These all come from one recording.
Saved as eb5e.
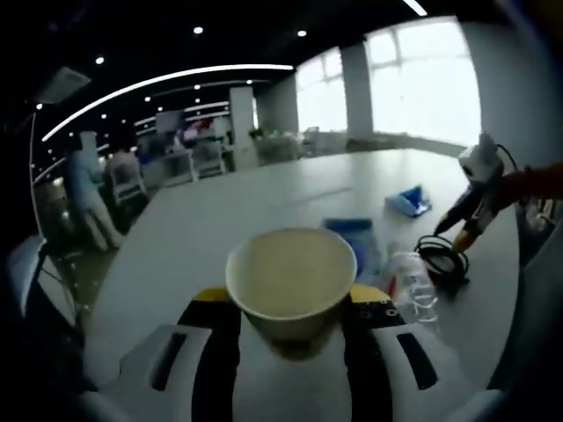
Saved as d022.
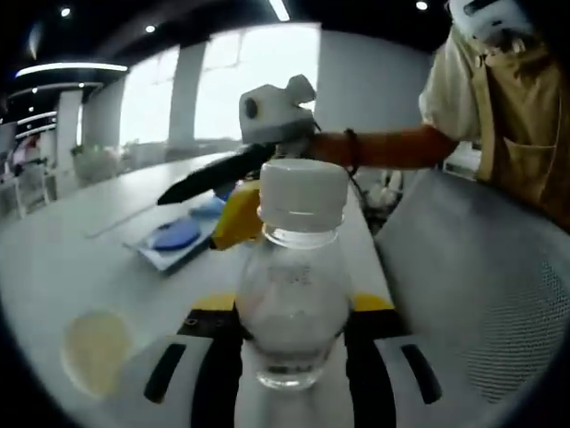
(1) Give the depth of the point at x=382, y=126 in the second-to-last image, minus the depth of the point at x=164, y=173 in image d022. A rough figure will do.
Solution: 1.5 m
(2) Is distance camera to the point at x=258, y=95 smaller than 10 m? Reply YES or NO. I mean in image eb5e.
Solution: YES
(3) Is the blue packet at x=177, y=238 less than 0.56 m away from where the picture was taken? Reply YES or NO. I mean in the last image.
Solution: YES
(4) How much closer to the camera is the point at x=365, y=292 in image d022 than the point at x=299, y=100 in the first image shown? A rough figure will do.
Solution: 3.8 m
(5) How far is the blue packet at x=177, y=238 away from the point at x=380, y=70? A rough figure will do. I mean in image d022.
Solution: 2.7 m
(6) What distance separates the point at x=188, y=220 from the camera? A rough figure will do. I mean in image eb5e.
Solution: 0.5 m
